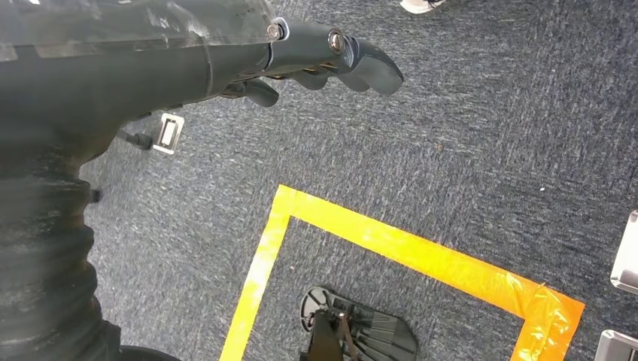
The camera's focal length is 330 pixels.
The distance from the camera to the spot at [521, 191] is 0.502 meters.
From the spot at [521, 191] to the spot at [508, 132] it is 0.097 meters.
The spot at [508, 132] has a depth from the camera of 0.522 meters.
